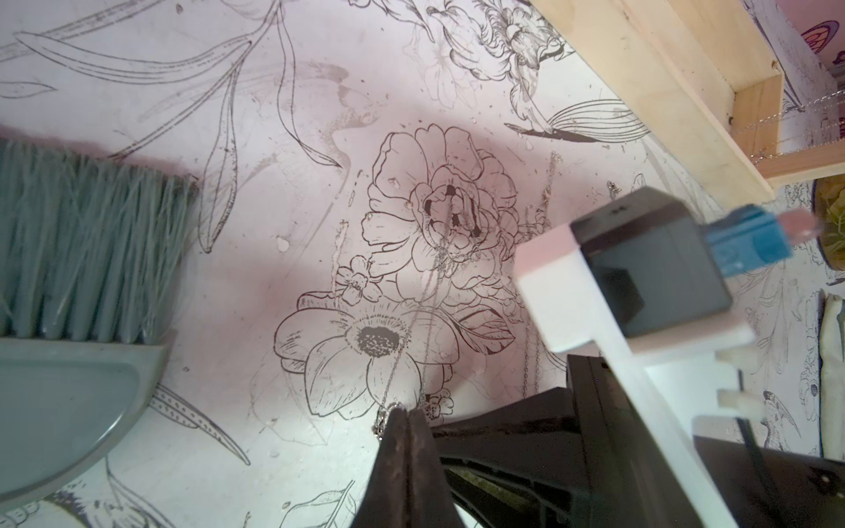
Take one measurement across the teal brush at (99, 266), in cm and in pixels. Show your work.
Physical span: about 10.1 cm
Opposite edges: (99, 159), (99, 459)
Span in the image = 459 - 159 = 300 px
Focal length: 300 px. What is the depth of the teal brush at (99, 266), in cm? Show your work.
Distance from the camera = focal length * physical span / span in the image = 300 * 10.1 / 300 = 10.1 cm
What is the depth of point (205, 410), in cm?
12.3
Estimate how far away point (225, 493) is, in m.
0.124
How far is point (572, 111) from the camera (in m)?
0.233
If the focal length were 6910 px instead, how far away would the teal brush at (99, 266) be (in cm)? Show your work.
Distance from the camera = focal length * physical span / span in the image = 6910 * 10.1 / 300 = 232.6 cm
